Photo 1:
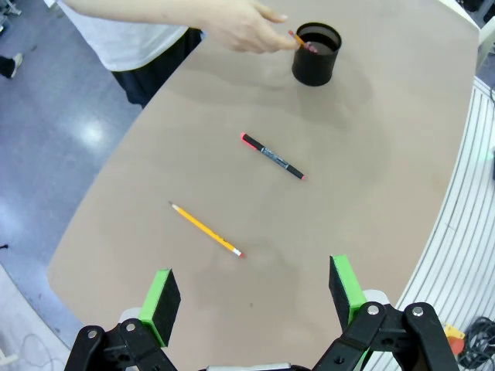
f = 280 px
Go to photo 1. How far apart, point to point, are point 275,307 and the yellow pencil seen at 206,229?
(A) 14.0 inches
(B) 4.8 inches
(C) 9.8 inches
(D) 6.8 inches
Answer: D
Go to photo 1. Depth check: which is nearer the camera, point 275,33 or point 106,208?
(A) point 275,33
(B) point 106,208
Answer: A
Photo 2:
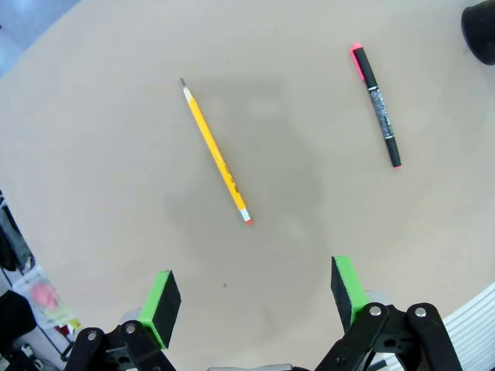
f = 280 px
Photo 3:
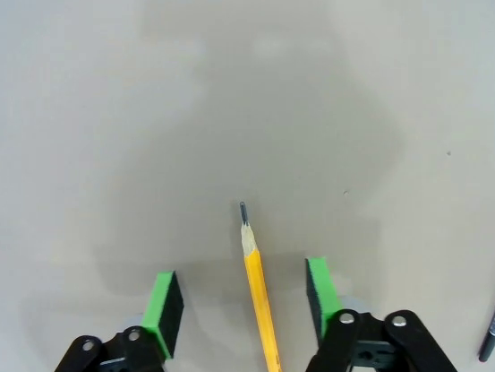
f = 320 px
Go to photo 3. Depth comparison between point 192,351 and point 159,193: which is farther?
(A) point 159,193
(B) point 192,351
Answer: B
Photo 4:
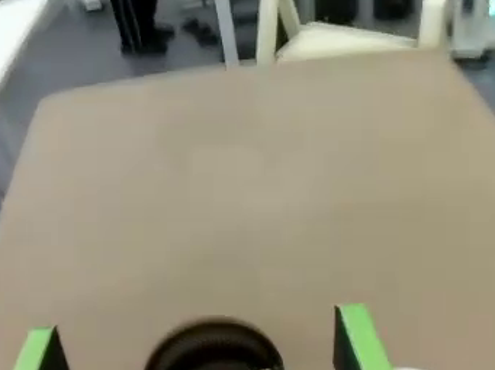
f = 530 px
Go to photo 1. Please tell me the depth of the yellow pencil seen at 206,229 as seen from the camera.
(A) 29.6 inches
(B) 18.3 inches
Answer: B
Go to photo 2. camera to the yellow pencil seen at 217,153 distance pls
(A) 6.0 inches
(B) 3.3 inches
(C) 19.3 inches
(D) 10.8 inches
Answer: D
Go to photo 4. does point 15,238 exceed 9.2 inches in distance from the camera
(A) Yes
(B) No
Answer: A
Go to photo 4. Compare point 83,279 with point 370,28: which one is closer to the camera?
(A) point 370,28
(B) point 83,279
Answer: B
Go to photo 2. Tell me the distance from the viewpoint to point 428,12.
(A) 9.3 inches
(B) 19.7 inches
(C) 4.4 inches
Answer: A
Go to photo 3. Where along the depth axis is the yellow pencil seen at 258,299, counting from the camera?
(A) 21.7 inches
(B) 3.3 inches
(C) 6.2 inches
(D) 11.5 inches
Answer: C
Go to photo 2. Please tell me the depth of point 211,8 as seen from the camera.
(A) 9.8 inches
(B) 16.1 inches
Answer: A
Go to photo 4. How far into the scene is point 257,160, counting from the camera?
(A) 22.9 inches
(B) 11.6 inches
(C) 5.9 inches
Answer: A
